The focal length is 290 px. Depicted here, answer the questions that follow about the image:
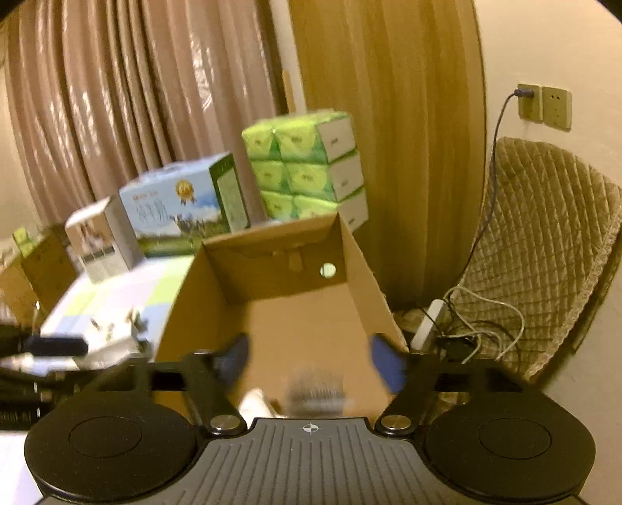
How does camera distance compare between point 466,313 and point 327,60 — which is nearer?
point 327,60

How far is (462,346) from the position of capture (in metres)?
0.672

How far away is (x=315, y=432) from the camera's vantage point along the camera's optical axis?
56mm

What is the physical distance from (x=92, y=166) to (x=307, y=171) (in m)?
1.464

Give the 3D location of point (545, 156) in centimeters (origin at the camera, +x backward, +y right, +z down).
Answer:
(-42.1, 48.6, -23.3)

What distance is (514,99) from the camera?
0.489 meters

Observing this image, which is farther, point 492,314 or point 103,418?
point 492,314

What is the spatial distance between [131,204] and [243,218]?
0.283 m

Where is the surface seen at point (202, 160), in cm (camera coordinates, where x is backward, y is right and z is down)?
(-60.5, -24.6, -25.1)

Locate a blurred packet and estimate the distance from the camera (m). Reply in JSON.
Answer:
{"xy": [315, 392], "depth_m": 0.327}

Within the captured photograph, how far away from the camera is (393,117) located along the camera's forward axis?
62.2cm

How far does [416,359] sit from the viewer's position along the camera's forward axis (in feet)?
0.292

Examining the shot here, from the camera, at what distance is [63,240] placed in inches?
45.43

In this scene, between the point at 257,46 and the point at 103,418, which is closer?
the point at 103,418

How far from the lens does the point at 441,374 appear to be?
0.255 feet

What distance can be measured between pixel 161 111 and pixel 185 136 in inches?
8.03

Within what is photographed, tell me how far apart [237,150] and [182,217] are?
91.8 cm

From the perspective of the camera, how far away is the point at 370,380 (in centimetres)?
32.6
